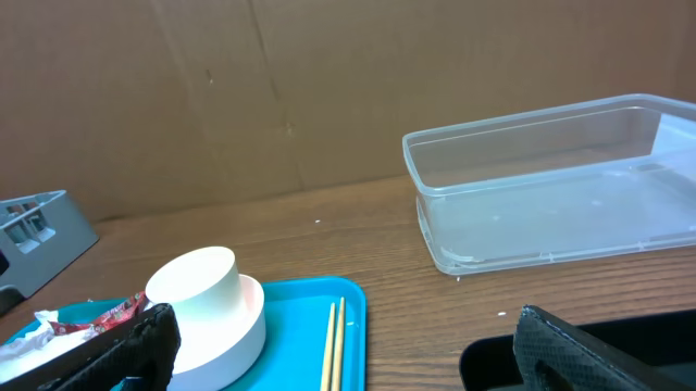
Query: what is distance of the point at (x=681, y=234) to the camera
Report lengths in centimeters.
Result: approximately 34.8 cm
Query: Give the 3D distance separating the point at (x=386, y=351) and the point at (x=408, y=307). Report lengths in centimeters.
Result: approximately 5.5 cm
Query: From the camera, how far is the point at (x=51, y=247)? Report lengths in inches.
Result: approximately 22.2 in
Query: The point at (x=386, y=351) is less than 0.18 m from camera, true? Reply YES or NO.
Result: NO
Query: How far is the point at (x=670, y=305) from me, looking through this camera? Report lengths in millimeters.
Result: approximately 289 mm
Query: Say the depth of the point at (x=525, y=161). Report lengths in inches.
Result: approximately 19.5 in
